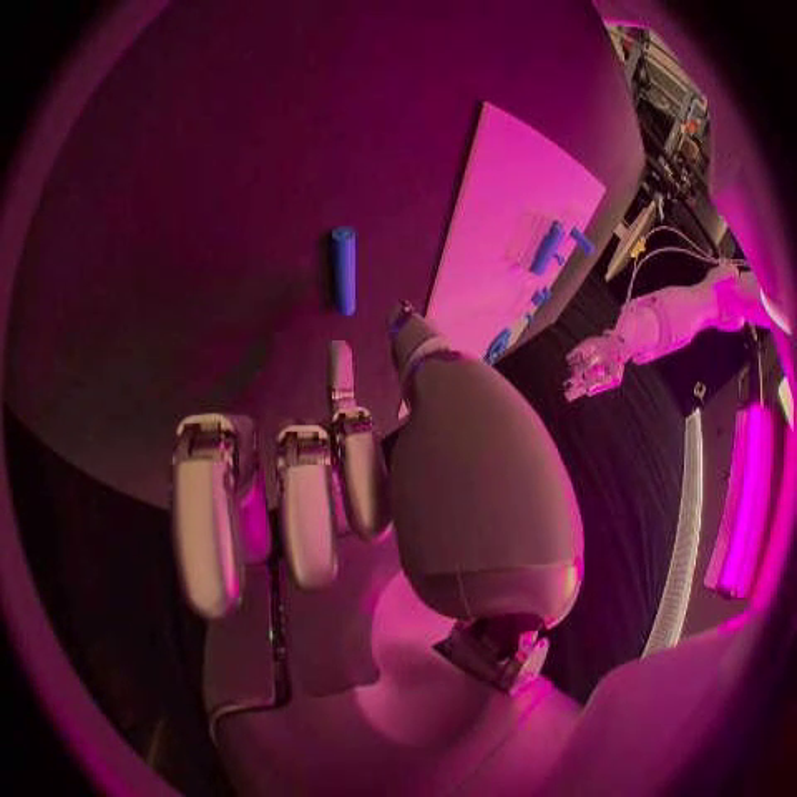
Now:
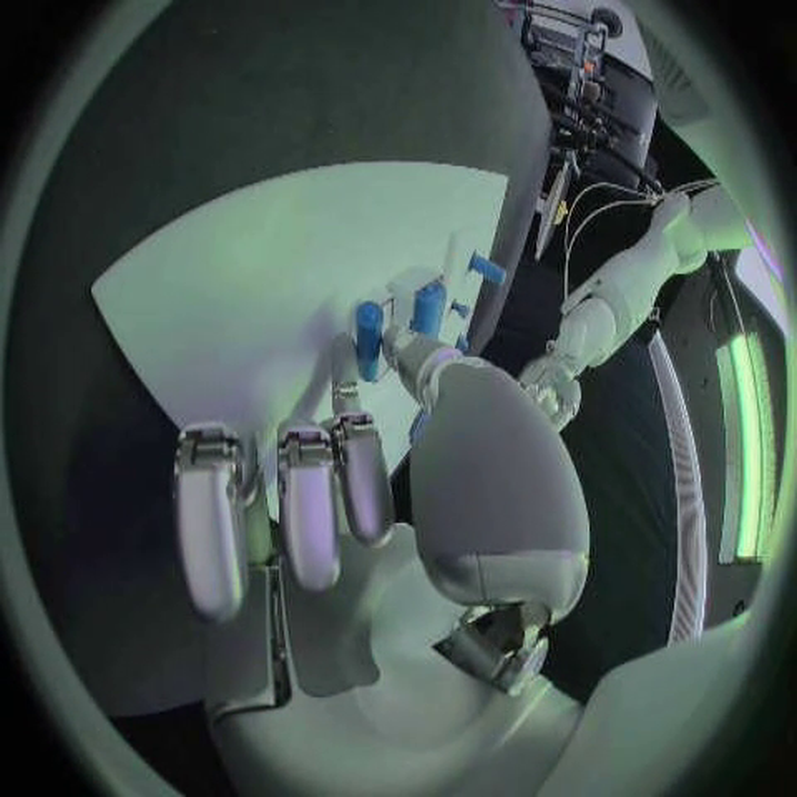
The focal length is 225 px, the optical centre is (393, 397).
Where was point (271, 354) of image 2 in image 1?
[497, 199]
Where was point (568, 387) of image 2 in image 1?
[615, 363]
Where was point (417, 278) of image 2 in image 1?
[551, 215]
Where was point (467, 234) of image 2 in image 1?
[573, 211]
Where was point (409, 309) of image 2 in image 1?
[546, 228]
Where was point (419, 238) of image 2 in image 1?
[556, 195]
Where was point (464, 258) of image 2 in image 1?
[568, 226]
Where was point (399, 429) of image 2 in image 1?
[489, 330]
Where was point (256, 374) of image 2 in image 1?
[489, 202]
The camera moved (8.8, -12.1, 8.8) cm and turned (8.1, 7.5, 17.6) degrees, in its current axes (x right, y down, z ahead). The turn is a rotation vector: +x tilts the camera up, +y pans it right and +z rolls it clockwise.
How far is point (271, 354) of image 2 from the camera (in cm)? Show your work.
Match in image 1: (497, 199)
Lens distortion: too large to triangulate
Depth ≈ 10.2 cm
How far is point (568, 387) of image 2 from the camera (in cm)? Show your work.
Match in image 1: (615, 363)
Lens distortion: too large to triangulate
Depth ≈ 29.9 cm
